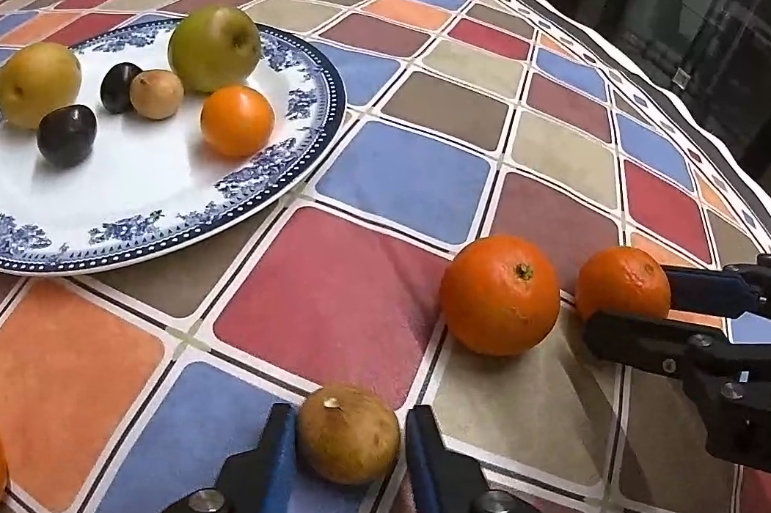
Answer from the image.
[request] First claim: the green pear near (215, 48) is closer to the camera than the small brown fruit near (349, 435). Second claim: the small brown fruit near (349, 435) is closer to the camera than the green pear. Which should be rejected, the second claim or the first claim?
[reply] the first claim
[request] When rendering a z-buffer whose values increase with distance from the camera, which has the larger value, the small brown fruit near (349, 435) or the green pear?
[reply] the green pear
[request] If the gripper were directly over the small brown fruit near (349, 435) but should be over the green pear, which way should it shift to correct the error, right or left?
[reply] left
